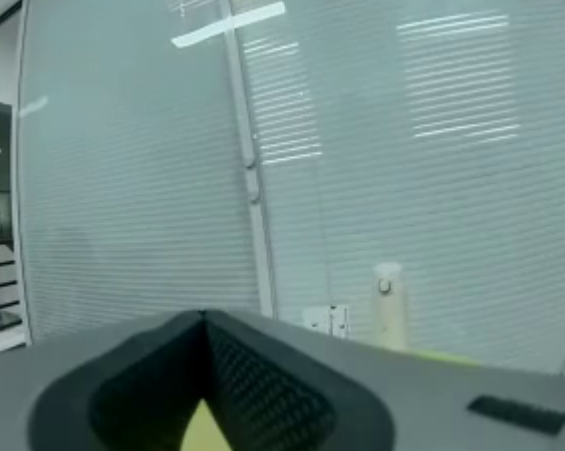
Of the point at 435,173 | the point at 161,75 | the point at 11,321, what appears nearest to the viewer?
the point at 435,173

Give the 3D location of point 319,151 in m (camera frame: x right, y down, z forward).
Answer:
(0.105, -0.199, 0.822)

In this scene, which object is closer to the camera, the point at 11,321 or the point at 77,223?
the point at 77,223

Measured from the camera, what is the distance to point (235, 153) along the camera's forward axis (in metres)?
0.862

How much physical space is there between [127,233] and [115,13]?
894 mm

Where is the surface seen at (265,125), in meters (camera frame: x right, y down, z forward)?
(-0.041, -0.285, 0.835)

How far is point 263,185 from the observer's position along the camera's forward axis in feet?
2.809

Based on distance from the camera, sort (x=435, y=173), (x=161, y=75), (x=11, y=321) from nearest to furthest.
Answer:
(x=435, y=173) < (x=161, y=75) < (x=11, y=321)

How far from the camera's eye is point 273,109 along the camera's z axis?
82.6 centimetres

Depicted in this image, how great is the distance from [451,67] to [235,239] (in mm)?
776

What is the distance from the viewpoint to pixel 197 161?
884mm

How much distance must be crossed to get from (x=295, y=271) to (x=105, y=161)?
0.759 m

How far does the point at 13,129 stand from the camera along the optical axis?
3.327ft

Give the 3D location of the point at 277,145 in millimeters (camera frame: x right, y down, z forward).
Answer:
(-9, -224, 838)

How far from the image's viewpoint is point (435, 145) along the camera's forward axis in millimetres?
773

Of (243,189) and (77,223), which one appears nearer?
(243,189)

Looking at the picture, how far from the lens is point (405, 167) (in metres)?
0.792

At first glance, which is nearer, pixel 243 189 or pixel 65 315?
pixel 243 189

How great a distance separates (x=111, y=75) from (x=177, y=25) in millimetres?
324

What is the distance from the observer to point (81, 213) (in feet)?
3.211

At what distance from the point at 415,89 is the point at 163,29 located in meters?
0.845

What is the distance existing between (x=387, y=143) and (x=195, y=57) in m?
0.648

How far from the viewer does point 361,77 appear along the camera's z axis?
2.558 feet
